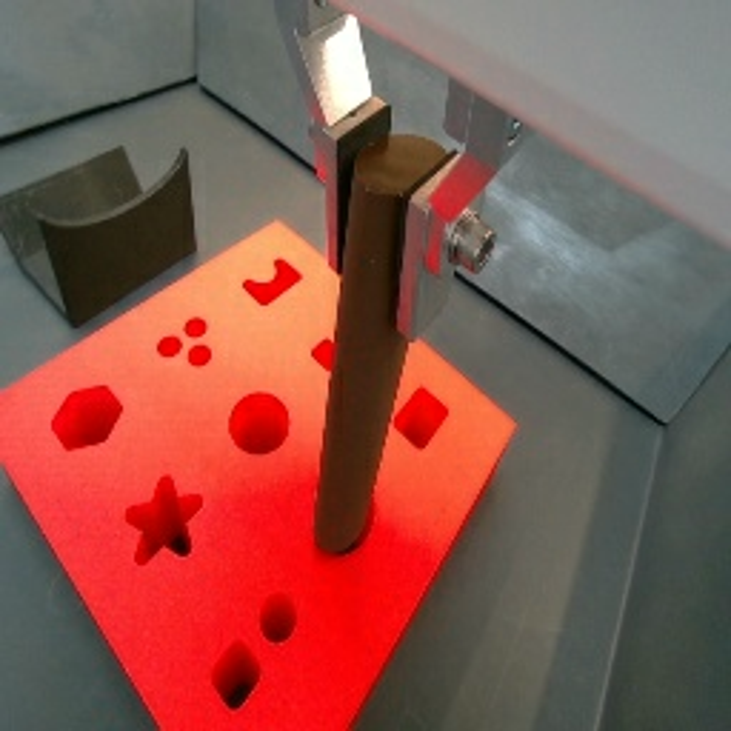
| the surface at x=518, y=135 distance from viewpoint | 9.7 centimetres |
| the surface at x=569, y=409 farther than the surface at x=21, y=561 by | 12.8 centimetres |
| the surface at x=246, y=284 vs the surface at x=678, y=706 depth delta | 11.3 centimetres |
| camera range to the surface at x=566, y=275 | 42.0 centimetres |
